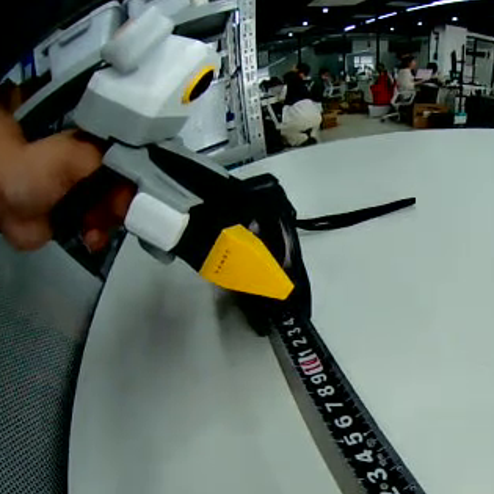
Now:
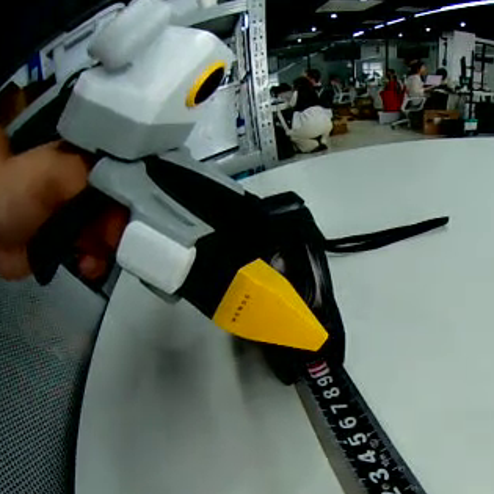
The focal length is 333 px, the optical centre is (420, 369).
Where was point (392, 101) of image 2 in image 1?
[382, 94]
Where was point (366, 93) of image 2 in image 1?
[356, 87]
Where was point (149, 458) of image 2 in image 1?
[140, 408]
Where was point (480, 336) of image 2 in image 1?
[439, 297]
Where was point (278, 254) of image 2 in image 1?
[254, 221]
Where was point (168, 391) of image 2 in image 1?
[160, 351]
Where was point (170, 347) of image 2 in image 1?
[162, 315]
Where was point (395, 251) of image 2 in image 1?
[369, 228]
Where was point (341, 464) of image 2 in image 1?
[307, 402]
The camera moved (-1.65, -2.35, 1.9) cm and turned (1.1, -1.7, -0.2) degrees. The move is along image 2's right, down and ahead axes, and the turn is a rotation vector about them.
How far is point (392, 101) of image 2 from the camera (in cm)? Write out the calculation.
In image 1: (382, 94)
Lens distortion: too large to triangulate
Depth by eye ≈ 352.2 cm
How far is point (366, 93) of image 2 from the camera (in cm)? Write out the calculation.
In image 1: (356, 87)
Lens distortion: too large to triangulate
Depth by eye ≈ 406.8 cm
